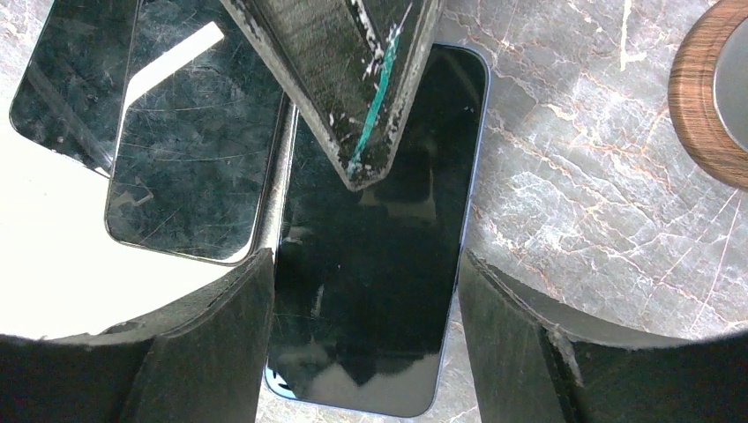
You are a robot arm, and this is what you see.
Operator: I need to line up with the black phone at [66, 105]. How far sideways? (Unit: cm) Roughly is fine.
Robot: Estimate: 14 centimeters left.
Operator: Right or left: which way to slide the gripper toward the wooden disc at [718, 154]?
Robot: The wooden disc at [718, 154]? right.
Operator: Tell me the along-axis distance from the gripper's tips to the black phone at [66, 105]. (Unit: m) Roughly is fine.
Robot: That'd be 0.07 meters.
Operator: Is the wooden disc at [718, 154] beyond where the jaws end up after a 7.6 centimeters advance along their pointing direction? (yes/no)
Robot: no
